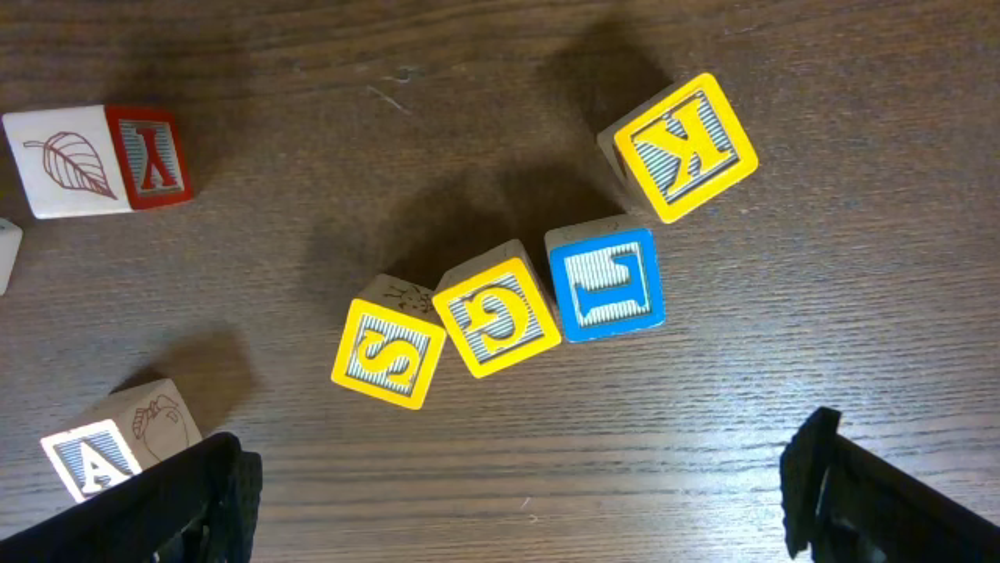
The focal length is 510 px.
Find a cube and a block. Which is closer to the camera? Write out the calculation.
Cube: pixel (136, 429), depth ≈ 17.5 cm
Block: pixel (678, 150), depth ≈ 13.8 cm
Compare the depths: 13.8 < 17.5
Answer: block
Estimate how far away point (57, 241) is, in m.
0.184
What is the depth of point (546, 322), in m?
0.152
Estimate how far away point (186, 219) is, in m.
0.180
